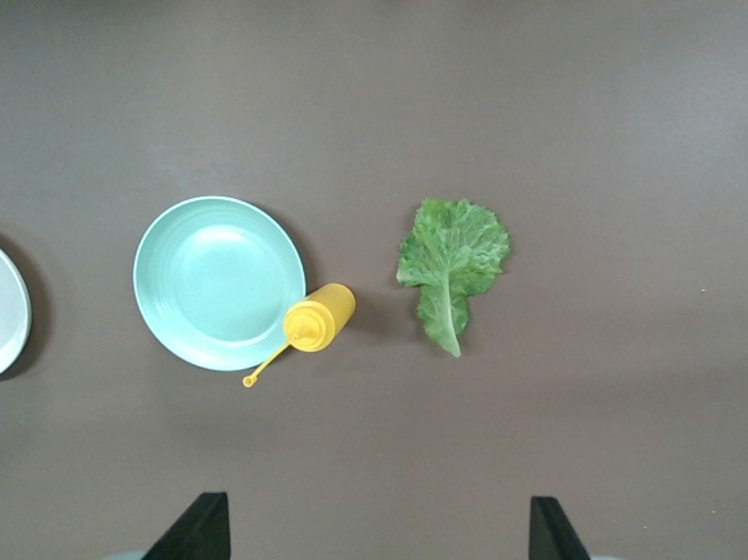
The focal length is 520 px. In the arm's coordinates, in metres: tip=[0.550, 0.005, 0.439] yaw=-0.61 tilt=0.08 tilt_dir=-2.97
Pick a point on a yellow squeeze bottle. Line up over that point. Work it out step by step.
Yellow squeeze bottle: pixel (315, 319)
Spot straight below the gripper: (425, 309)
Error right in the image ~ -0.093 m
Error up in the image ~ 0.012 m
Image right, in the arm's axes = (cos(yaw), sin(yaw)) = (cos(-0.61), sin(-0.61)) = (0.820, -0.573)
Image up, in the arm's axes = (-sin(yaw), cos(yaw)) = (0.573, 0.820)
Move = error right * image right + error up * image up = -0.093 * (0.820, -0.573) + 0.012 * (0.573, 0.820) = (-0.069, 0.063) m
Target = tip + move = (0.550, 0.005) + (-0.069, 0.063) = (0.481, 0.068) m
Distance to move = sqrt((-0.069)**2 + 0.063**2) = 0.093 m
Lined up before the move (within 0.02 m)? 0.093 >= 0.02, so no
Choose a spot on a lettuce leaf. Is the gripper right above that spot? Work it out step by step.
Lettuce leaf: pixel (455, 248)
Spot straight below the gripper: (425, 309)
Error right in the image ~ 0.034 m
Error up in the image ~ 0.069 m
Image right, in the arm's axes = (cos(yaw), sin(yaw)) = (cos(-0.61), sin(-0.61)) = (0.820, -0.573)
Image up, in the arm's axes = (-sin(yaw), cos(yaw)) = (0.573, 0.820)
Move = error right * image right + error up * image up = 0.034 * (0.820, -0.573) + 0.069 * (0.573, 0.820) = (0.067, 0.037) m
Target = tip + move = (0.550, 0.005) + (0.067, 0.037) = (0.617, 0.042) m
Distance to move = sqrt(0.067**2 + 0.037**2) = 0.077 m
Lined up (within 0.02 m)? 0.077 >= 0.02, so no
